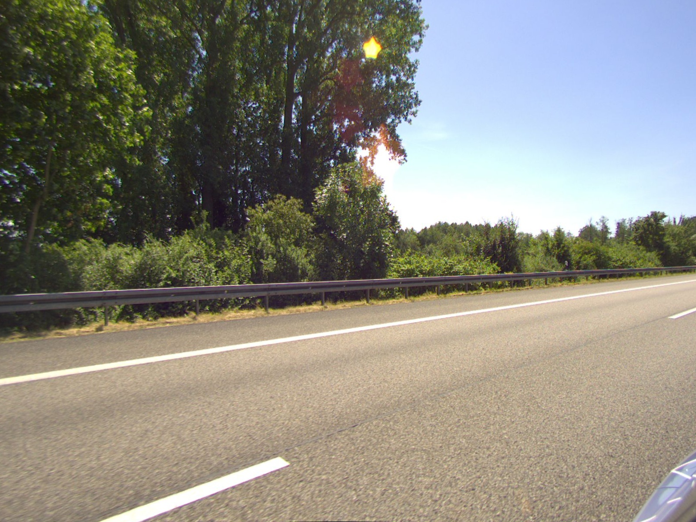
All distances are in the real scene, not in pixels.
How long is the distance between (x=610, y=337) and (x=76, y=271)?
1222cm

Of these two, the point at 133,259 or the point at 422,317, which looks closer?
the point at 422,317

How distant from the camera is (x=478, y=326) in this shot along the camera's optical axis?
9159mm

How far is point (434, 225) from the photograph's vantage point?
24.0 metres

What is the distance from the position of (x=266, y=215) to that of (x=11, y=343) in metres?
9.49

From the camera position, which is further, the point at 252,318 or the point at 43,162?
the point at 43,162

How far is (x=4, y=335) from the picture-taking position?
7940mm

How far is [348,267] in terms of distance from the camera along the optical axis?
1734 cm

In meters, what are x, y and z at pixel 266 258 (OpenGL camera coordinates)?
(-2.79, 0.09, -14.69)

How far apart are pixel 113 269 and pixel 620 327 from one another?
1253 cm

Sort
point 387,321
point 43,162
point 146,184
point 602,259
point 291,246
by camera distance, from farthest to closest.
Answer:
point 602,259 → point 146,184 → point 291,246 → point 43,162 → point 387,321

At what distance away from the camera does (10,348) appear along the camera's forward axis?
6.74 meters

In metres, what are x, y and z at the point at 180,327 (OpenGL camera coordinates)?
(-3.43, -1.30, -8.76)

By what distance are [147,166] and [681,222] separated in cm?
6494

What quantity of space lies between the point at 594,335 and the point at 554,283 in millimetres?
16177

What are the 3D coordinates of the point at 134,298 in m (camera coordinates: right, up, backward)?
(-4.64, -0.78, -9.28)

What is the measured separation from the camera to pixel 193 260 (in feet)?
44.3

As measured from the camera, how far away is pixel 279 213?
15895 millimetres

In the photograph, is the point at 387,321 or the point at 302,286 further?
the point at 302,286

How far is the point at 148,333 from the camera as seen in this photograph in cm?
809

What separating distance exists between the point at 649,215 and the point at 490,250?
37600 millimetres

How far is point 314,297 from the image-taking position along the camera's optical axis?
616 inches

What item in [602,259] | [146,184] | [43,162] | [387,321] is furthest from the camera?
[602,259]
